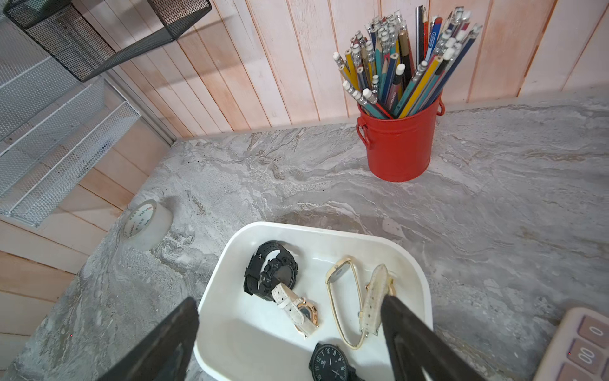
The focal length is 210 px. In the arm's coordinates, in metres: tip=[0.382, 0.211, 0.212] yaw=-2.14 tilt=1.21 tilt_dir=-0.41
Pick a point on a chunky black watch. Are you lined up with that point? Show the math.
Chunky black watch: pixel (280, 271)
Going straight down, the gripper lands at: (361, 355)
Gap right in the picture ≈ -0.081 m
Gap up in the picture ≈ 0.081 m
Picture right, in the arm's axes = (cos(yaw), sin(yaw)) = (cos(-2.14), sin(-2.14)) = (-0.539, -0.842)
Picture up, in the arm's axes = (-sin(yaw), cos(yaw)) = (0.842, -0.539)
Move = gap right × picture right + gap up × picture up = -0.081 × (-0.539, -0.842) + 0.081 × (0.842, -0.539) = (0.112, 0.025) m
Goal = tip + move = (0.382, 0.211) + (0.112, 0.025) = (0.494, 0.236) m
Length of the move = √(0.112² + 0.025²) = 0.115 m
Lined up (within 0.02 m)? 0.115 ≥ 0.02, so no
